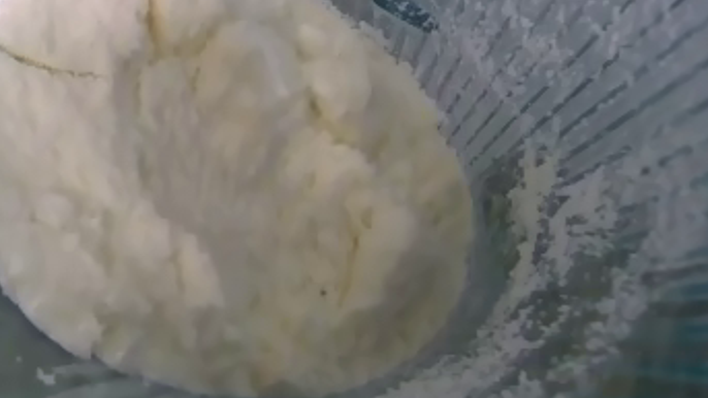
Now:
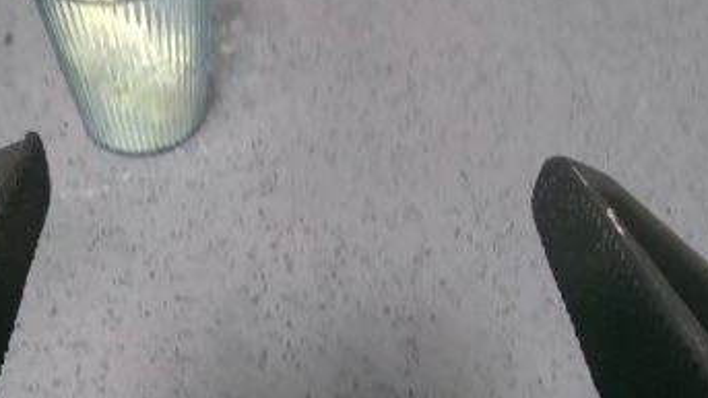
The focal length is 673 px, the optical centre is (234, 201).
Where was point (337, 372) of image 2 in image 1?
out of view
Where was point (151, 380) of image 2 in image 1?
out of view
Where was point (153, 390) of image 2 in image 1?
out of view
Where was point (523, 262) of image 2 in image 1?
out of view
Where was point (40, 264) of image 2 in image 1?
out of view
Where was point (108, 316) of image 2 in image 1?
out of view
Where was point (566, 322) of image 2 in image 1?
out of view
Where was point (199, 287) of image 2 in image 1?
out of view
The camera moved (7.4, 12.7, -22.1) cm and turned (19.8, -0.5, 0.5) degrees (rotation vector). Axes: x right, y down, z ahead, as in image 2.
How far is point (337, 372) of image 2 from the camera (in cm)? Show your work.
In image 1: out of view, so can't triangulate
Depth by eye ≈ 29.2 cm
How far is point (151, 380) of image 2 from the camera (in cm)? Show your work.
In image 1: out of view, so can't triangulate
Depth by eye ≈ 29.1 cm
